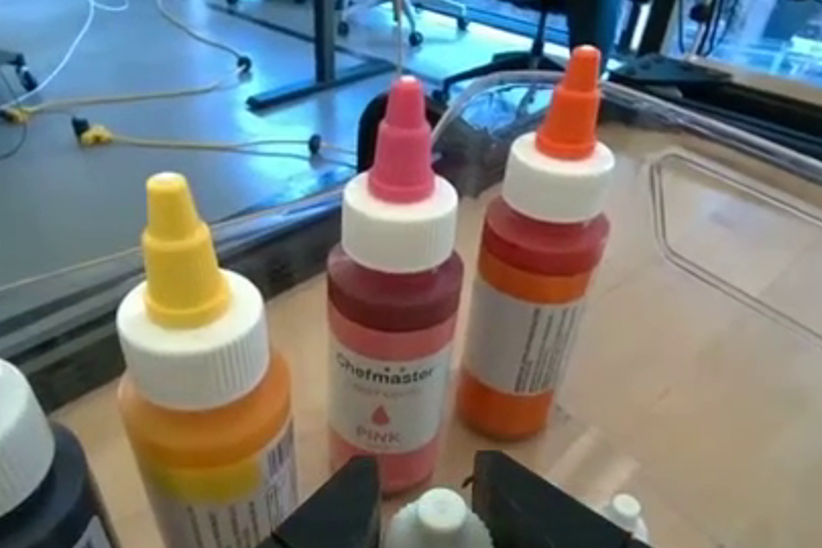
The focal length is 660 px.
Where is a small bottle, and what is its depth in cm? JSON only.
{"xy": [548, 225], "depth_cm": 17.7}
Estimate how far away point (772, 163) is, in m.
0.38
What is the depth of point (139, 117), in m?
2.36
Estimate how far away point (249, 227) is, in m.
0.29
